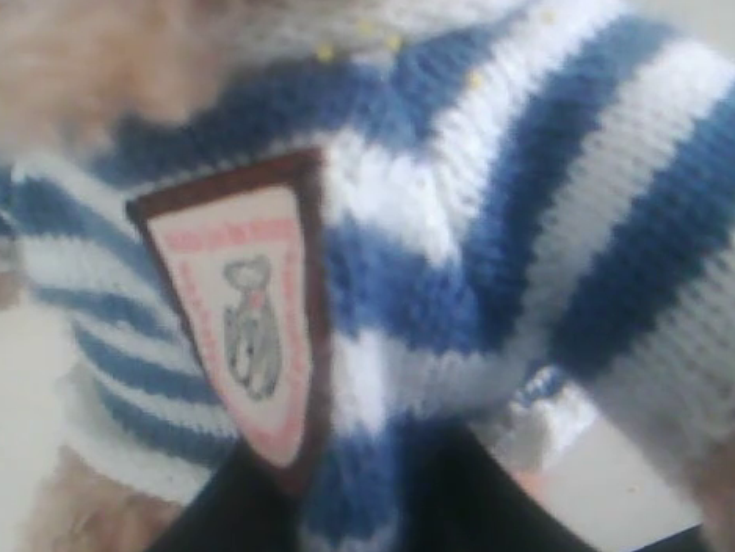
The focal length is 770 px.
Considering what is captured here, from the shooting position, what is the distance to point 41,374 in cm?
26.7

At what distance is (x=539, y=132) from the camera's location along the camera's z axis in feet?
0.258

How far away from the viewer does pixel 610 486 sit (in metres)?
0.290

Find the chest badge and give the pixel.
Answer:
[253, 323]

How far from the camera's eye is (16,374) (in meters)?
0.266
